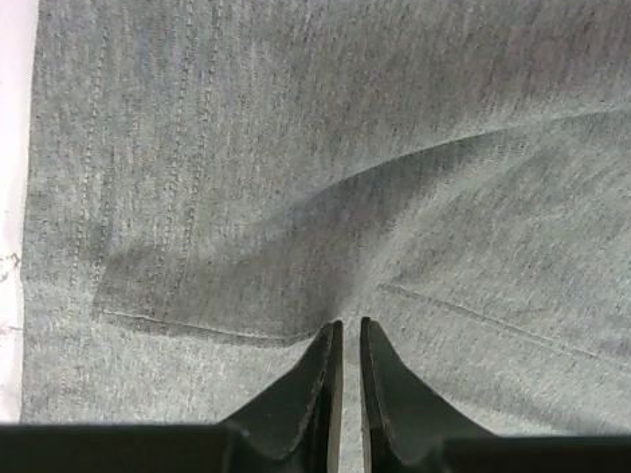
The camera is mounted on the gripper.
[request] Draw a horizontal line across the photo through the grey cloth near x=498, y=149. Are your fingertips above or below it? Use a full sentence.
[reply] The fingertips appear below the grey cloth near x=498, y=149 in the photo.
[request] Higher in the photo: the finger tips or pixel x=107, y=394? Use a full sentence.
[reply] In the photo, the finger tips appear higher than pixel x=107, y=394.
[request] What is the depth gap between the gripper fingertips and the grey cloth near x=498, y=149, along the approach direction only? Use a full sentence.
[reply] Ignoring sideways offset, the grey cloth near x=498, y=149 is ahead of the fingertips along the approach axis by 0.033 metres.
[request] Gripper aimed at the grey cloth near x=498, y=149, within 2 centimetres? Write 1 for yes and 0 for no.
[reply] 0
